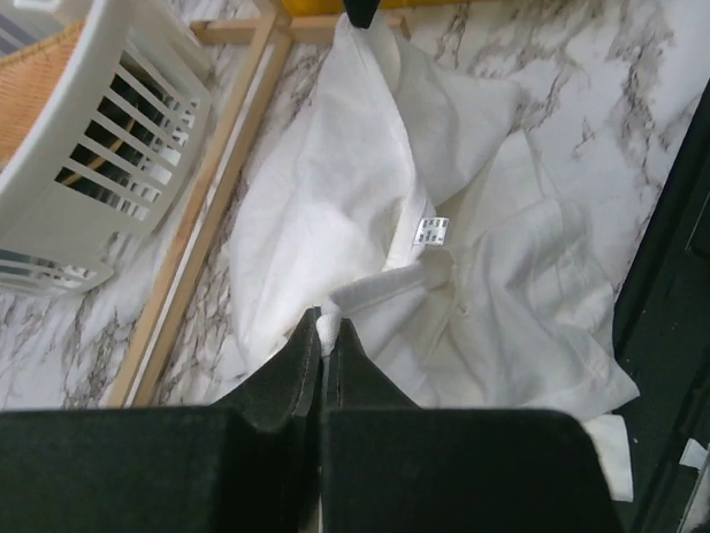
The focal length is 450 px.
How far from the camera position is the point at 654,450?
0.267 metres

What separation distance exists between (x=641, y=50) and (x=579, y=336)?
0.229 metres

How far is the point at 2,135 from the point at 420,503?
1.992 feet

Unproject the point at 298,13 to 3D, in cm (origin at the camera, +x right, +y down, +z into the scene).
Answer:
(-5.8, -25.8, 45.9)

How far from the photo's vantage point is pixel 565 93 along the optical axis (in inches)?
13.85

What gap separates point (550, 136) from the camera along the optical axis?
347mm

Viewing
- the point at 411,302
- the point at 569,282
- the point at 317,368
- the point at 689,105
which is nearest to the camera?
the point at 317,368

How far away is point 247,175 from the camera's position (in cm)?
45.3

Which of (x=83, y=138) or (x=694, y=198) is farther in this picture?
(x=83, y=138)

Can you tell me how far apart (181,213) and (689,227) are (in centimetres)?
44.1

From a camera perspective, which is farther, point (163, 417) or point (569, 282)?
point (569, 282)

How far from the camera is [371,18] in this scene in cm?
28.9

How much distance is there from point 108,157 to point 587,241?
0.386 meters

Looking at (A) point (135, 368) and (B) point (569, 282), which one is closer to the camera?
(B) point (569, 282)

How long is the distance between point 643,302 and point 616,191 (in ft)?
0.263

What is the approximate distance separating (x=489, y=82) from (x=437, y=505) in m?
0.374

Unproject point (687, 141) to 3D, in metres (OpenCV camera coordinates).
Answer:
(0.230, -0.087, 0.309)

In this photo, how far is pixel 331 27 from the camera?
1.436 feet

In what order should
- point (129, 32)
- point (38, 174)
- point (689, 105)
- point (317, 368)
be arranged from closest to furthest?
point (317, 368) < point (689, 105) < point (38, 174) < point (129, 32)

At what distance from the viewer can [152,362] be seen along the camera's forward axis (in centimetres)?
40.1

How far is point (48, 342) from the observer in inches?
19.45

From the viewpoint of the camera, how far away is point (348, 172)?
0.245 metres

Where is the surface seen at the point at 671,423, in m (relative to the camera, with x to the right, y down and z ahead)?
(0.191, 0.094, 0.268)
